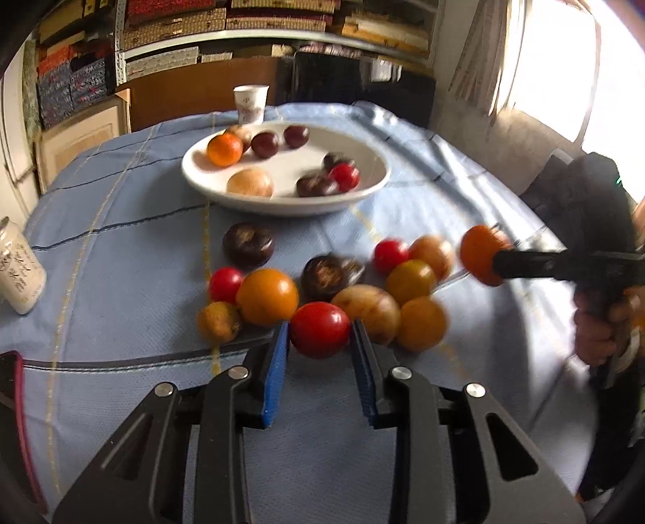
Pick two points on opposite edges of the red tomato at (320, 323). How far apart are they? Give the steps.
True size ≈ 2.8 cm
Endpoints: (320, 302), (320, 358)
Apparent size = 358 − 302 = 56 px
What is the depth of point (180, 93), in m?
0.87
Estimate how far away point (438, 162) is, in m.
0.42
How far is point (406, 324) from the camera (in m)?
0.14
